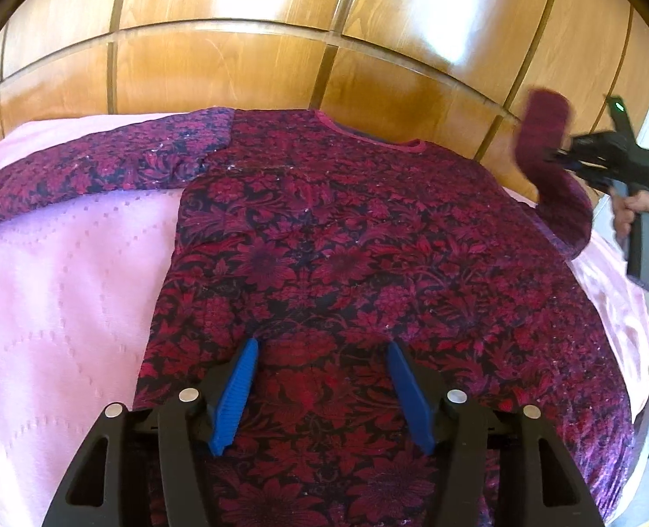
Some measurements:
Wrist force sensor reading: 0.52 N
Could you estimate how far pixel (419, 277) is from the camera? Use centimeters.
Answer:
About 15.3 centimetres.
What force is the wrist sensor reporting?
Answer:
The wrist sensor reports a force of 0.52 N.
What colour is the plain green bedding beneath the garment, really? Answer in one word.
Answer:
Pink
The glossy wooden headboard near (279, 49) — depth? Use centimeters.
Answer:
About 33.3 centimetres.
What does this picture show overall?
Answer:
A dark red and black floral long-sleeved top lies on a pink-covered bed while a hand-held gripper at the right lifts one of its sleeves.
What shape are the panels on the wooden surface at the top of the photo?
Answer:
They are roughly rectangular, with slightly curved edges.
